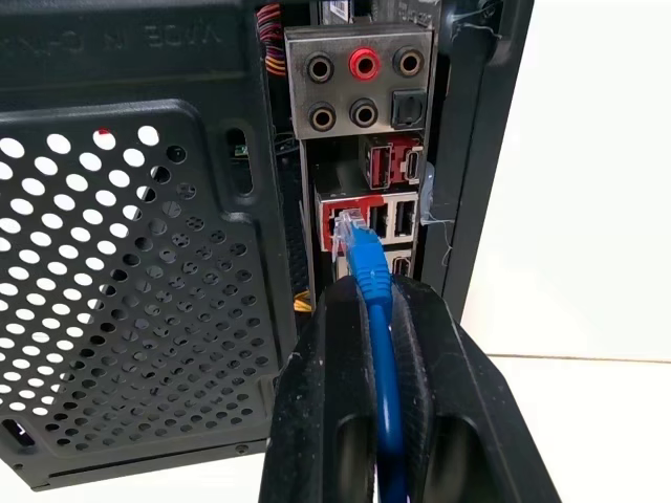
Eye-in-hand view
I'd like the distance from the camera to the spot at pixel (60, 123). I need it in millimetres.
109

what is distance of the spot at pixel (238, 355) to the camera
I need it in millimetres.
171

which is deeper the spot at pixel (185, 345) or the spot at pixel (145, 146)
spot at pixel (185, 345)

